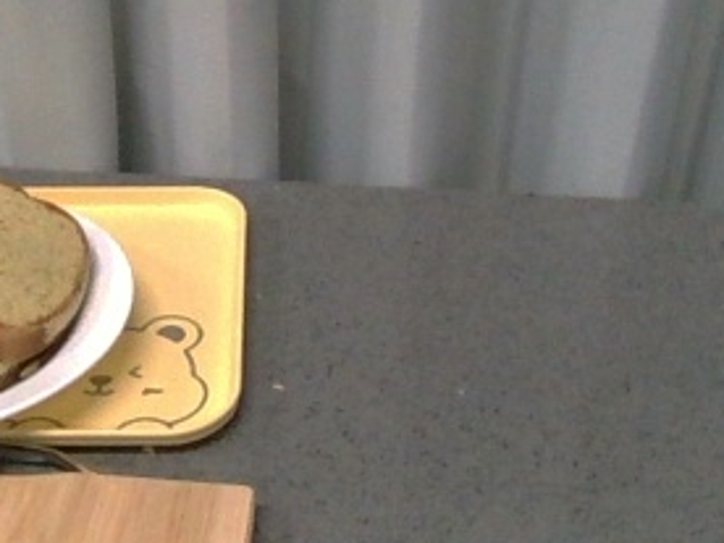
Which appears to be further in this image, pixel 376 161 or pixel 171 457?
pixel 376 161

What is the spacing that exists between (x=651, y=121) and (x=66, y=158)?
0.39 meters

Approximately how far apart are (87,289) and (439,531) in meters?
0.21

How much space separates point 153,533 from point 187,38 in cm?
35.4

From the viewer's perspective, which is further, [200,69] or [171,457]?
[200,69]

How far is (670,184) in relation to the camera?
0.74 m

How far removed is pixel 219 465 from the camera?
0.48 meters

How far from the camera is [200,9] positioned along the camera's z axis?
2.136 ft

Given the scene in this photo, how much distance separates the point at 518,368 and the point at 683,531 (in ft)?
0.39

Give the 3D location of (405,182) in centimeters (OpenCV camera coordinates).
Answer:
(2.8, -6.2, 72.2)

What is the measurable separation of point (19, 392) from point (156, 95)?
0.29 meters

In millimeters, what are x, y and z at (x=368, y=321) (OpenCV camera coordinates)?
(2, 27, 583)

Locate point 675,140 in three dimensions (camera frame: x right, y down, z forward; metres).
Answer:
(0.209, -0.089, 0.723)

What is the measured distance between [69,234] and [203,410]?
11.2 cm

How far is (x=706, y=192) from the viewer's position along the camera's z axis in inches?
29.52

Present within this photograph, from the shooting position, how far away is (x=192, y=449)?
48.8cm

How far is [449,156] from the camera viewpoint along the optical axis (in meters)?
0.74

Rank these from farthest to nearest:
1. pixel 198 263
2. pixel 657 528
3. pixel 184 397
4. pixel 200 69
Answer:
pixel 200 69 → pixel 198 263 → pixel 184 397 → pixel 657 528

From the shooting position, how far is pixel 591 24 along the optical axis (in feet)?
2.19

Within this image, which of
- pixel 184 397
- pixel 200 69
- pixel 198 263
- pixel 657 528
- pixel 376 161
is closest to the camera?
pixel 657 528

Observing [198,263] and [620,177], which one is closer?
[198,263]

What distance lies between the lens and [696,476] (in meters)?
0.50

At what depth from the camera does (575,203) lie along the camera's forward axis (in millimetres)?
710
